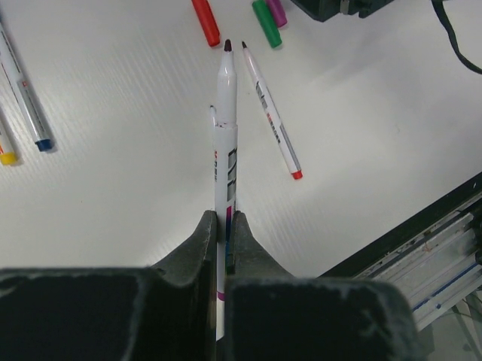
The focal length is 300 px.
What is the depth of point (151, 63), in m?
0.247
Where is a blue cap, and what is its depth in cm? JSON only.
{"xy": [44, 144], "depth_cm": 22.5}
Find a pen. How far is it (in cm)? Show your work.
Position in the image: (279, 129)
Edge pixels: (242, 43), (299, 178)
Apparent span = sqrt((299 - 242)**2 + (178 - 43)**2) = 147 px
Real span ~ 13.4 cm
Depth = focal length * real span / apparent span = 300 * 13.4 / 147 = 27.3 cm
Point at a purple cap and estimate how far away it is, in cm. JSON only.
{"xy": [280, 18], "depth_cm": 26.7}
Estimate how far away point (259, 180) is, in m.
0.277
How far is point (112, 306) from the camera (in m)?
0.032
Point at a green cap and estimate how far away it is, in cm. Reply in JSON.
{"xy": [261, 10], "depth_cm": 26.1}
